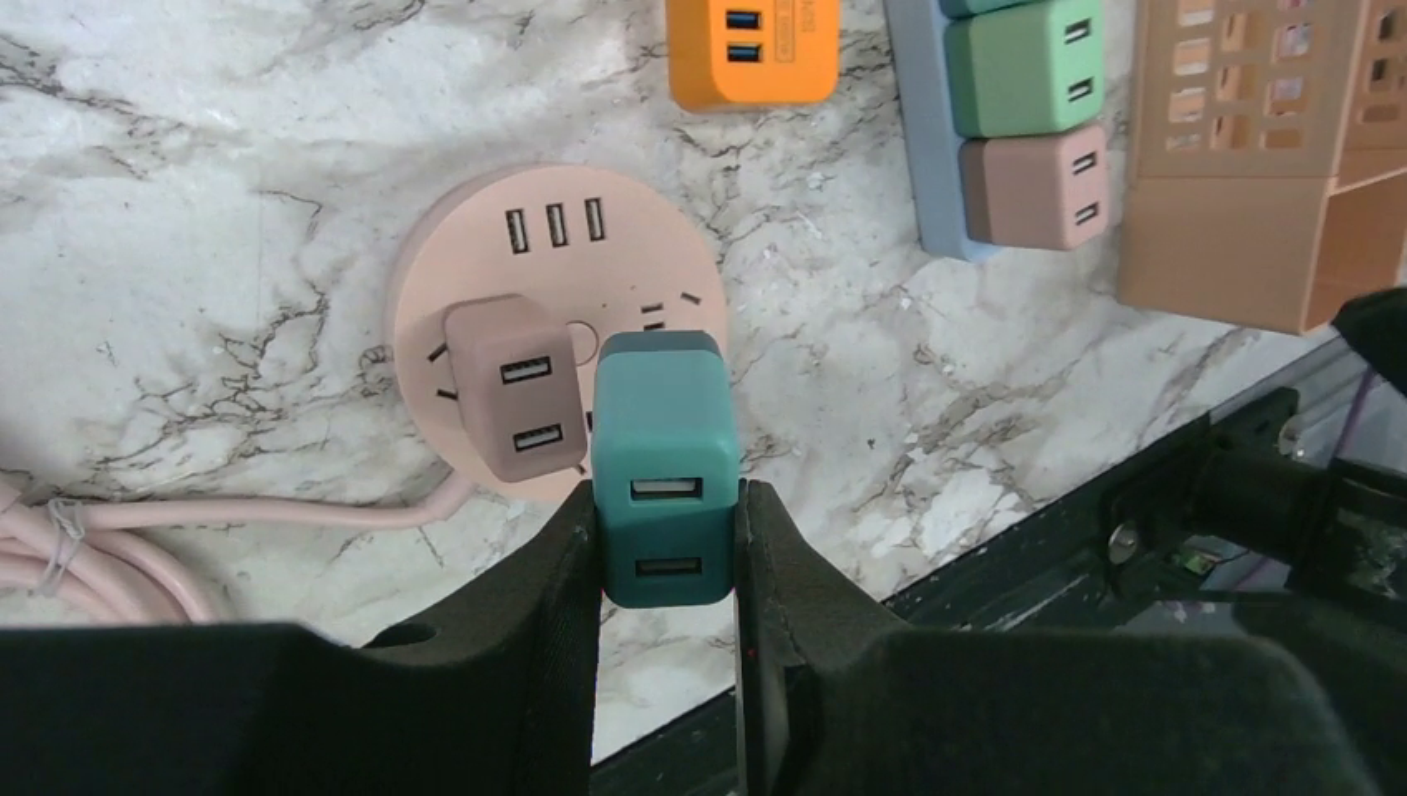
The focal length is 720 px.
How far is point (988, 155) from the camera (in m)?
0.264
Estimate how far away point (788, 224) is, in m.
0.284
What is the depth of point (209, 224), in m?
0.199
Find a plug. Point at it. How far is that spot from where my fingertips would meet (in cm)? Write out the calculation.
Where the fingertips would meet: pixel (675, 496), depth ≈ 14.9 cm
Plug: pixel (666, 451), depth ≈ 12.1 cm
Forward = object depth - fingertip depth = 12.1 - 14.9 = -2.8 cm
Right of the fingertips ≈ 0.0 cm
Down from the fingertips ≈ -1.1 cm
Total distance = sqrt(forward^2 + right^2 + down^2) = sqrt((-2.8)^2 + 0.0^2 + (-1.1)^2) = 3.0 cm
